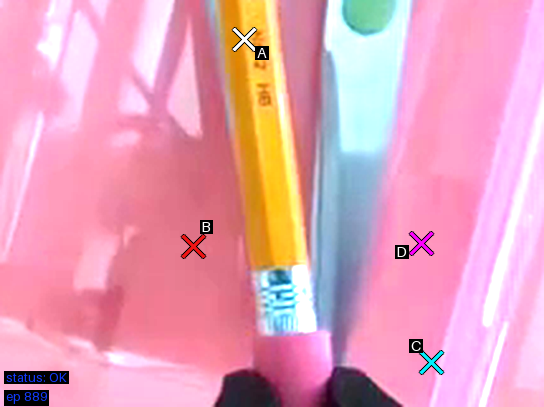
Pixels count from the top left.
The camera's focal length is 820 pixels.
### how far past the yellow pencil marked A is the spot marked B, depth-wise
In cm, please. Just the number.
6.2

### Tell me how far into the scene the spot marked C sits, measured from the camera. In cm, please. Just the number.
16.9

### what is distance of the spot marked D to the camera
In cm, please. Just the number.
16.7

